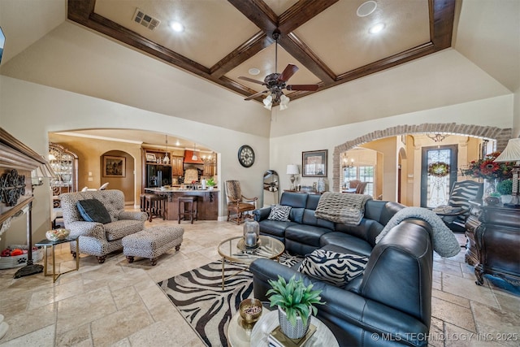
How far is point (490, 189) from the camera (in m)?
3.035
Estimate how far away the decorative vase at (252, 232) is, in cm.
241.6
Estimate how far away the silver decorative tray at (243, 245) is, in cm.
242.4
